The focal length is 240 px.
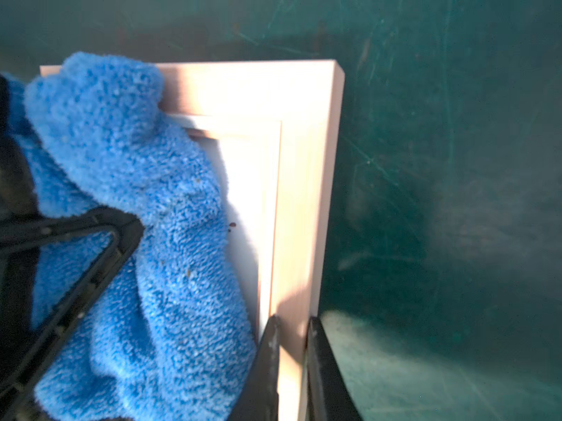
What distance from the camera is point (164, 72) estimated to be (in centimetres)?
8.9

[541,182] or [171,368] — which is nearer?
[541,182]

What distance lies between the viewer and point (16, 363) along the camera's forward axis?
8.0cm

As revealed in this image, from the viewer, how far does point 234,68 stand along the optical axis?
8.0cm

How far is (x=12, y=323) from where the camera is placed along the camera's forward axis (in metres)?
0.078

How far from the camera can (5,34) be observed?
141 mm

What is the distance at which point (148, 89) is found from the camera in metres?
0.077

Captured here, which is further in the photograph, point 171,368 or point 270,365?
point 171,368

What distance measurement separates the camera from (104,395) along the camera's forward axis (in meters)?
0.102

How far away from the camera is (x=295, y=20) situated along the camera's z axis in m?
0.084

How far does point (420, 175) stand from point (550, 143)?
1.33 inches

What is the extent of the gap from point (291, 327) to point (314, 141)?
2.62 inches

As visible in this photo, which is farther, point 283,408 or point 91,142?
point 283,408

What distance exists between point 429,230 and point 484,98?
0.136ft

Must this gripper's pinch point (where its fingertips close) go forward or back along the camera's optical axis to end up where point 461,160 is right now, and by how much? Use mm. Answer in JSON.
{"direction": "back", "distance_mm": 21}

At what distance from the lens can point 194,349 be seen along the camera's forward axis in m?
0.094

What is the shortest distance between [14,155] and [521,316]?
0.171 m

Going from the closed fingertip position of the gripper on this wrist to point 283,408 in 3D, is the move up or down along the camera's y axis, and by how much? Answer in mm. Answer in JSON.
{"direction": "down", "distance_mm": 30}

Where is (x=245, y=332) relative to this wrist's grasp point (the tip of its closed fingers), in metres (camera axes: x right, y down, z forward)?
(-0.016, -0.001, 0.003)

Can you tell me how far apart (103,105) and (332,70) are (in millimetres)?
71

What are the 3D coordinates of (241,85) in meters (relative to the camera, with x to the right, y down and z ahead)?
(-0.014, -0.041, 0.081)

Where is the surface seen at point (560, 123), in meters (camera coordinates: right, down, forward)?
(0.079, -0.023, 0.066)

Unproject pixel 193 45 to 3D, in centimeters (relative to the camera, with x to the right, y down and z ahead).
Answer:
(-3.7, -6.6, 9.9)

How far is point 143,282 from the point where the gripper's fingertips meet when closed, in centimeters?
6.1

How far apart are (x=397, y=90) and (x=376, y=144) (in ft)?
0.056
